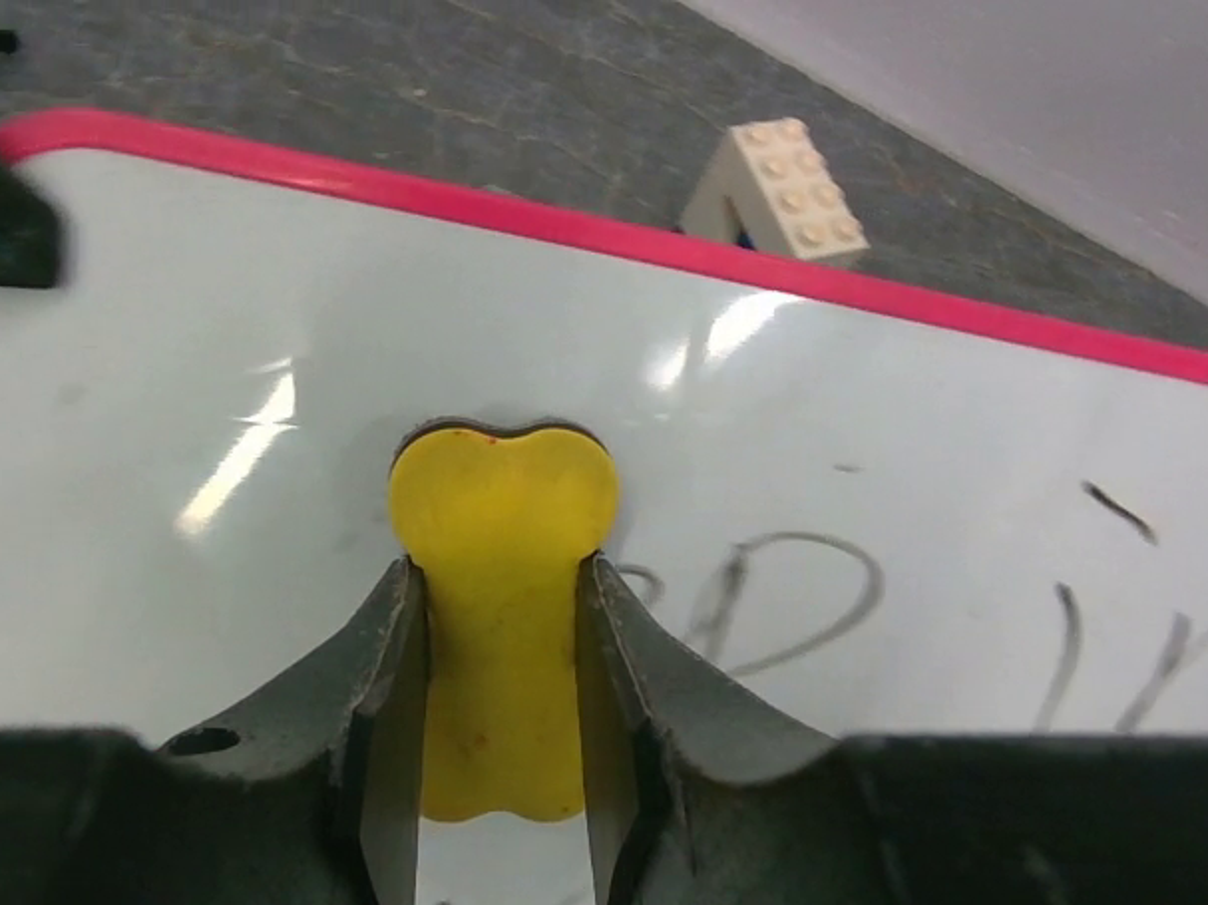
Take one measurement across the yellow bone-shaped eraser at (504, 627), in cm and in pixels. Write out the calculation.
Physical size ≈ 6.3 cm
Endpoints: (504, 432), (504, 808)
Apparent size = 808 − 432 = 376 px
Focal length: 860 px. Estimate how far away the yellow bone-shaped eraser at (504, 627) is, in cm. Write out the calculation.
Distance = focal length × physical size ÷ apparent size = 860 × 6.3 ÷ 376 = 14.4 cm
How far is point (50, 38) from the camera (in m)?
0.387
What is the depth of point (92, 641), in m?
0.155
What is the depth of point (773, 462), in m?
0.151
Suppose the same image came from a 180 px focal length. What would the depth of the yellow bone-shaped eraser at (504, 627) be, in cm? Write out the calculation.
Distance = focal length × physical size ÷ apparent size = 180 × 6.3 ÷ 376 = 3.0 cm
